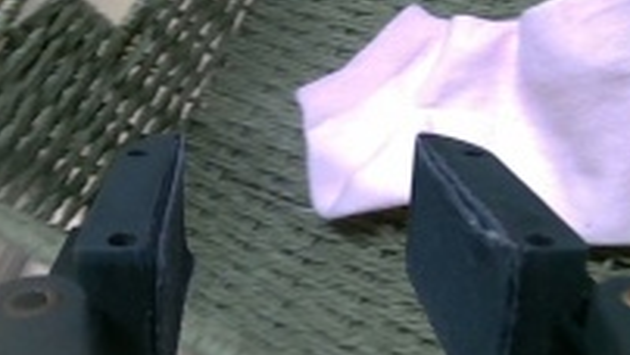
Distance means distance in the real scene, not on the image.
Work out how far pixel (173, 60) is from pixel (438, 85).
Answer:
4.6 inches
Work out how far pixel (92, 169) is from pixel (353, 70).
Answer:
4.6 inches
Work out how far pixel (54, 166) is from pixel (166, 104).
Answer:
2.5 inches
Need depth of pixel (166, 104) from the camera.
Answer:
11.8 inches
Find the depth of pixel (353, 70).
Answer:
11.1 inches
How far off is pixel (26, 119) from whoever took this picture?
Answer:
9.4 inches
what depth is pixel (173, 60) at
Answer:
11.7 inches
